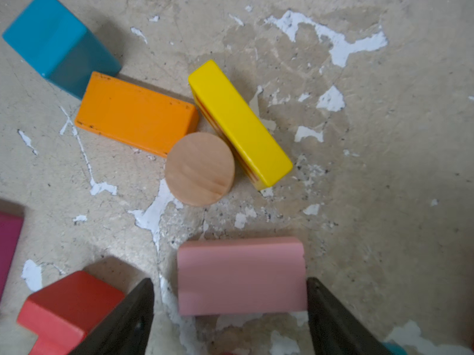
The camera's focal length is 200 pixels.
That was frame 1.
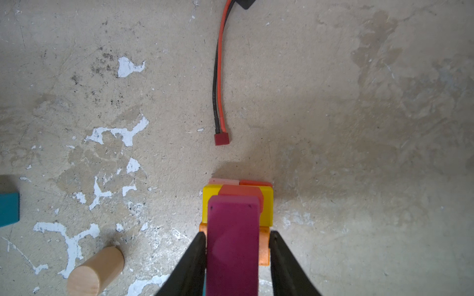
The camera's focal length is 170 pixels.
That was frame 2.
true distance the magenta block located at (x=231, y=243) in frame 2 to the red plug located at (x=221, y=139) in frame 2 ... 91 mm.
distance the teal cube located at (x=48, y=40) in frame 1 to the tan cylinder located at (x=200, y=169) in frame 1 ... 89 mm.
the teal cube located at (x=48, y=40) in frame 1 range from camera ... 87 mm.
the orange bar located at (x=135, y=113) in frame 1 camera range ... 101 mm.
